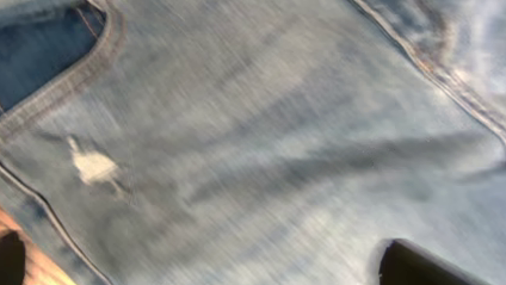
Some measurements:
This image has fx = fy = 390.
Tell me if the tool tip is pointed at the jeans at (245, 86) with no more than 0.05 m of miss.
A) Yes
B) No
Answer: A
